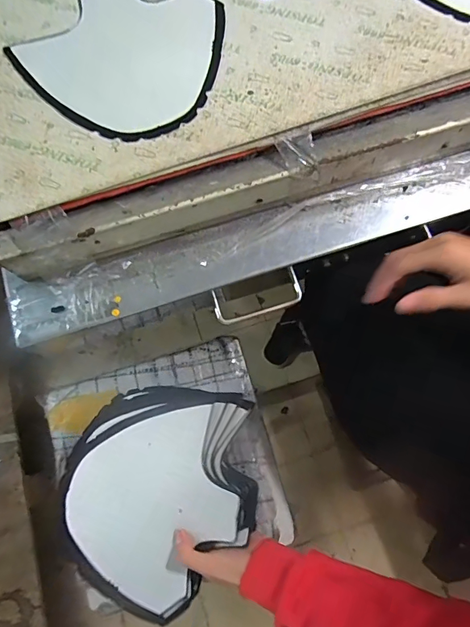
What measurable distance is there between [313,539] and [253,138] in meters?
1.059

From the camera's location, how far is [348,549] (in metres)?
1.104

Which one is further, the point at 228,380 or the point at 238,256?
the point at 228,380

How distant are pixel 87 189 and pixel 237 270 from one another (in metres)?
0.174

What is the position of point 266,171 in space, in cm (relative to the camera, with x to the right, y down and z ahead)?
(3.2, -14.3, 42.7)

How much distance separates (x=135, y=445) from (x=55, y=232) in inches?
9.87

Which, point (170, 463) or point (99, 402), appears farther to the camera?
point (99, 402)

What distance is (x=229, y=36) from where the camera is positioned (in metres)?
0.445

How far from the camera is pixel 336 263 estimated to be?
0.523 m

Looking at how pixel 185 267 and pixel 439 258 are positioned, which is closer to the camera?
pixel 439 258

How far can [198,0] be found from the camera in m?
0.456

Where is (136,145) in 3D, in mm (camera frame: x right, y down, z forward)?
(-97, -165, 416)

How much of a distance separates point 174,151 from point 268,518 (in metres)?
0.484

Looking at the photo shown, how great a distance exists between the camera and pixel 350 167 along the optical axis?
452 mm

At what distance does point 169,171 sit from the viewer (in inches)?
16.24

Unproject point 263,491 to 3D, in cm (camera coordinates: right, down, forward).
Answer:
(4.0, 25.2, 59.9)

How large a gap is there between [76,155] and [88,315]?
0.166 metres

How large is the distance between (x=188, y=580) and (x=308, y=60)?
0.564 m

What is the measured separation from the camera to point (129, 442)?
490mm

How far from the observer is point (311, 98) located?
0.425 meters

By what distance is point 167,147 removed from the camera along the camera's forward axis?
415 mm

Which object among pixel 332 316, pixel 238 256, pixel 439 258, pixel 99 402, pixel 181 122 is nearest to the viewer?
pixel 439 258

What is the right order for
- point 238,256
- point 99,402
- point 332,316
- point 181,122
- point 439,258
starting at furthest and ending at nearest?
point 99,402 > point 332,316 > point 238,256 > point 181,122 > point 439,258
